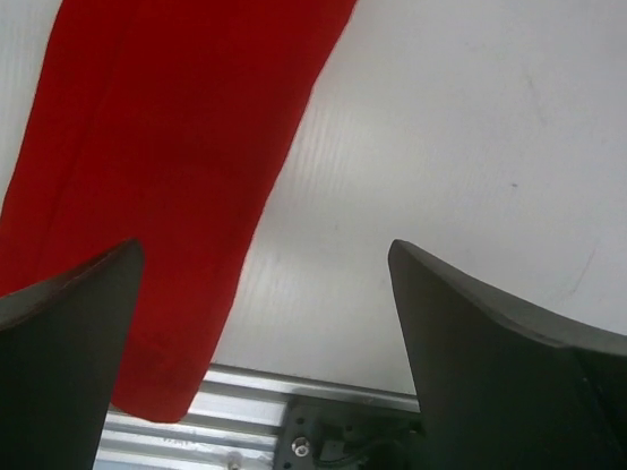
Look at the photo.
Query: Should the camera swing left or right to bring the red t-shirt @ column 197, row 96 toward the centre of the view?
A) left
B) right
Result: A
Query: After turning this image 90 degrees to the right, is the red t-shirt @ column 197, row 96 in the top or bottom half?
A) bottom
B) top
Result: B
